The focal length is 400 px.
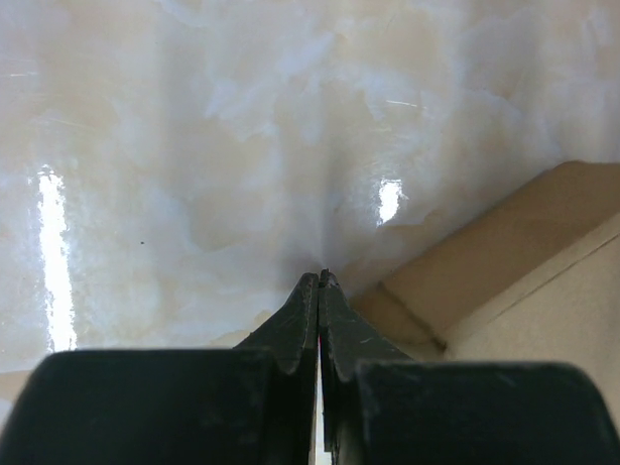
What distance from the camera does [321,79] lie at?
13.9cm

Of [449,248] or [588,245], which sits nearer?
[588,245]

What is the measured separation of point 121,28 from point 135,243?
0.230 feet

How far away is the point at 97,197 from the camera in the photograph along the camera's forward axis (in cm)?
13.3

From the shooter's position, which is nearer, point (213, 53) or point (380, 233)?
point (213, 53)

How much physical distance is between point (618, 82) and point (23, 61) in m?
0.22

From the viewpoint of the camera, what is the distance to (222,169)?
0.456ft

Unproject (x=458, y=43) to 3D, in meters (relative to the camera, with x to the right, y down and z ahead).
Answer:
(0.056, -0.071, 0.146)

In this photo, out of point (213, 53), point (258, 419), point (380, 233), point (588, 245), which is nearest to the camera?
point (258, 419)

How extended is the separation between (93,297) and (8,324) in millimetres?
29

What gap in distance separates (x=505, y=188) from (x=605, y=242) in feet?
0.17

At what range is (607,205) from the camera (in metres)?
0.12

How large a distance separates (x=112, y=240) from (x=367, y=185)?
93mm

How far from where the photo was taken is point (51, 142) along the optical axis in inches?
5.03

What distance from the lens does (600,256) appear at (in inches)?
4.41

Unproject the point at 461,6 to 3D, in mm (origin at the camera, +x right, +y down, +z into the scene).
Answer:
(56, -84, 143)

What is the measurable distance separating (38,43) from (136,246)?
6.9cm

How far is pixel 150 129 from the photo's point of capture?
13.2cm

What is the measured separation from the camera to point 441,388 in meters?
0.03

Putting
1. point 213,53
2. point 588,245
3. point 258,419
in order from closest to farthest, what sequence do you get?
point 258,419, point 588,245, point 213,53

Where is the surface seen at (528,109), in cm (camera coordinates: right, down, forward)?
(8.8, -4.9, 15.6)

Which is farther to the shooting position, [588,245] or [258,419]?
[588,245]

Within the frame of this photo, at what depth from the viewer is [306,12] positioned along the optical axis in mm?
134
